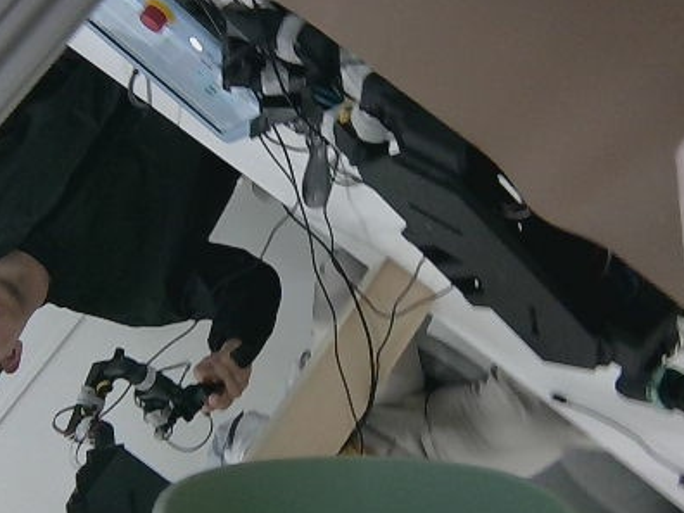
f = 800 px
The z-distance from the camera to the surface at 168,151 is 1.5 meters.
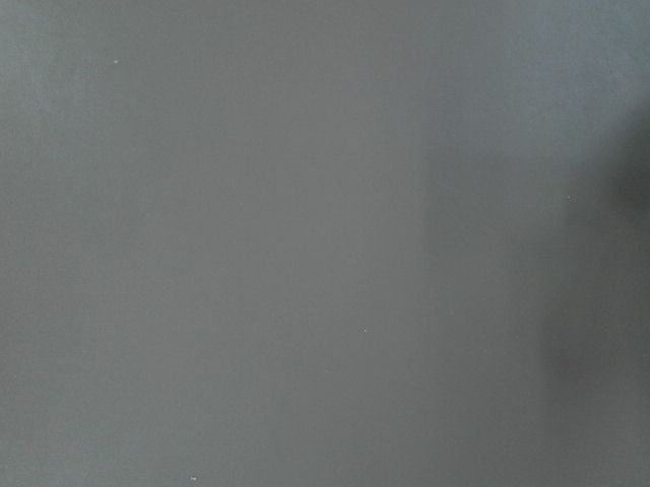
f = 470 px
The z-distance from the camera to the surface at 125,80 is 0.3 meters.
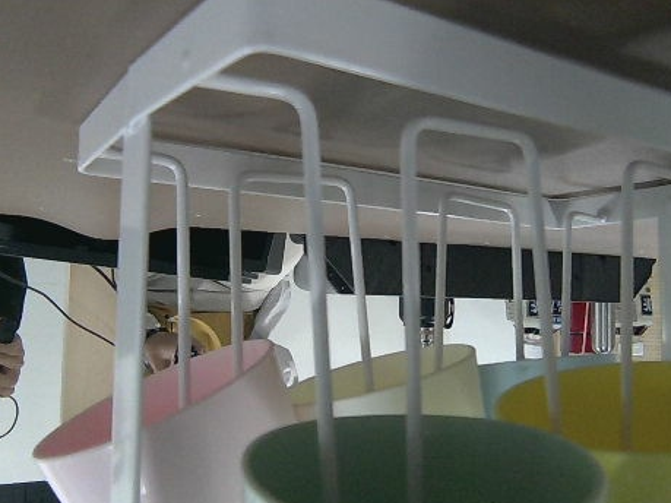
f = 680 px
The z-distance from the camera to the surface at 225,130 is 0.2 meters.
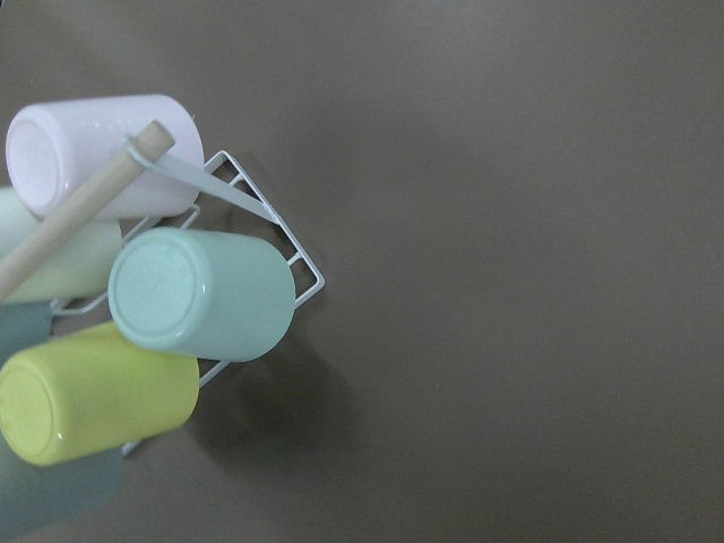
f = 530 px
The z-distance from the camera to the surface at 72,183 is 0.3 meters.
